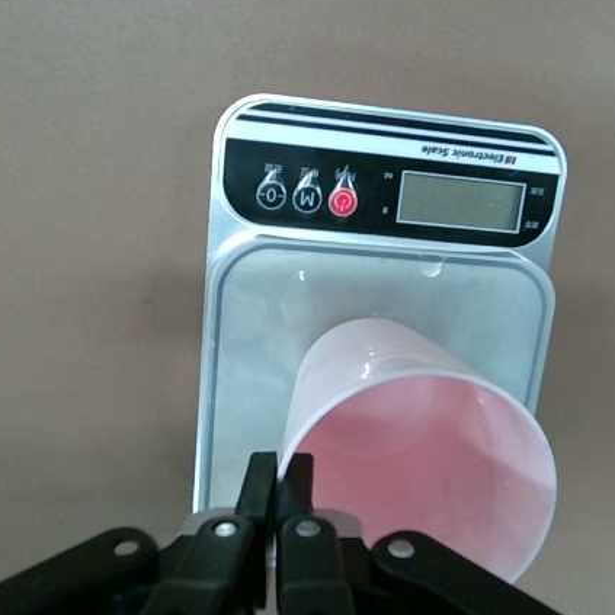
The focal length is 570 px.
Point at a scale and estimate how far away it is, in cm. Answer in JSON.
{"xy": [413, 218], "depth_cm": 23.6}
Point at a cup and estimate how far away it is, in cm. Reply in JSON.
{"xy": [422, 447], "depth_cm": 21.4}
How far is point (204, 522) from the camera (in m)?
0.12
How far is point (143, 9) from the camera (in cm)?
22.2
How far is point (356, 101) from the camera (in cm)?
24.0
